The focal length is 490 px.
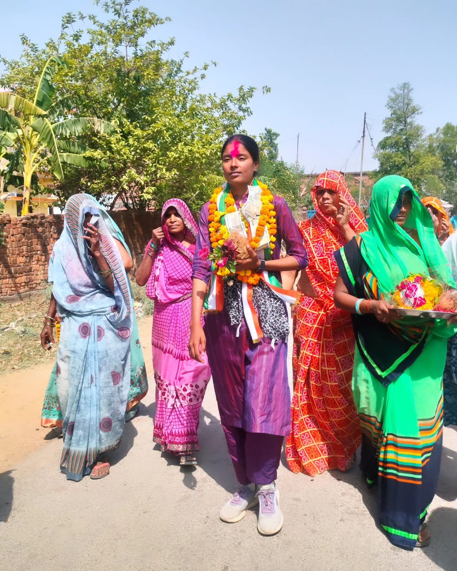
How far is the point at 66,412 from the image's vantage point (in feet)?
11.8

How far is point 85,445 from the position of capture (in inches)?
140

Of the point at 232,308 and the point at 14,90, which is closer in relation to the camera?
the point at 232,308

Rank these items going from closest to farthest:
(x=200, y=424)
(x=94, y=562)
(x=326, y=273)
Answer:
(x=94, y=562) → (x=326, y=273) → (x=200, y=424)

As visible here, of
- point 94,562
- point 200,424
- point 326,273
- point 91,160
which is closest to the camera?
point 94,562

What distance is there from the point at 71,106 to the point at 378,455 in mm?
11621

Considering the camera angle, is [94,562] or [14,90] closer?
[94,562]

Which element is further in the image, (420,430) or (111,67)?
(111,67)

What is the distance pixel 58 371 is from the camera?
12.1ft

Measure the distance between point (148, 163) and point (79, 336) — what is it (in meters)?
9.17

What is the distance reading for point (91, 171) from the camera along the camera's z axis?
12656 mm

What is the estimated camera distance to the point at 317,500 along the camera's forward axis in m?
3.18

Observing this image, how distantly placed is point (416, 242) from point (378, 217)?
0.30 meters

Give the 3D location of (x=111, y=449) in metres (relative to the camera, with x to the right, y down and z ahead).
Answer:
(-0.89, 1.24, 3.69)

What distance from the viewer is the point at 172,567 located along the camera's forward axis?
257cm

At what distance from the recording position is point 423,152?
138ft

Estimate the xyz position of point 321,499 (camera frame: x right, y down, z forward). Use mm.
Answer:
(609, 1403, 3195)

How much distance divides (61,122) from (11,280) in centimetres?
382

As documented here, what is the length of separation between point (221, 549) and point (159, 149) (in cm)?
1084

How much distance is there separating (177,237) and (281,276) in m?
1.31

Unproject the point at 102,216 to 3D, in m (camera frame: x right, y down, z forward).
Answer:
(-0.96, -0.53, 3.71)

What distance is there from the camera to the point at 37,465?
149 inches

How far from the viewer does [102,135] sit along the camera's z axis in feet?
39.7
